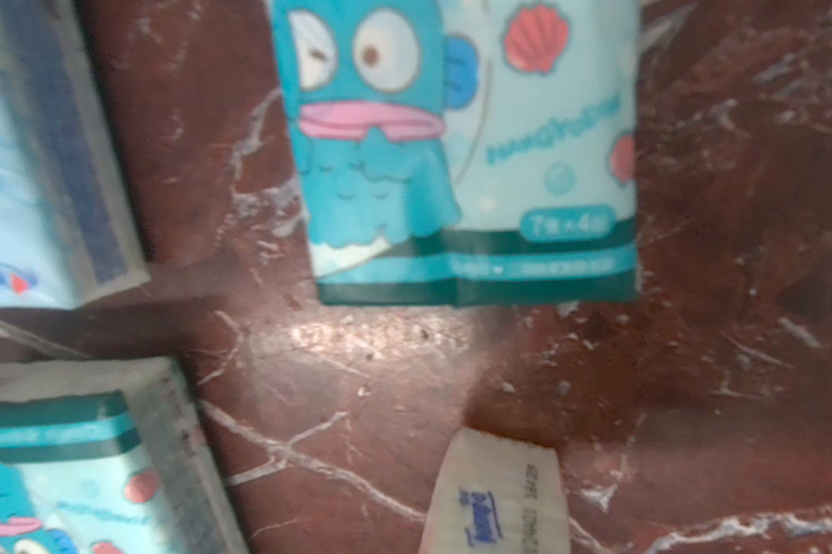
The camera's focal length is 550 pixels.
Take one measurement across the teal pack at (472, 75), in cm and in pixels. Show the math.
Real span ≈ 5.0 cm
Edges: (280, 75), (635, 75)
Apparent span = 635 - 280 = 355 px
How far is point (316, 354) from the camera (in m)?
0.131
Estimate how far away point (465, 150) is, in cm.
7.9
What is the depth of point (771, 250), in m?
0.106
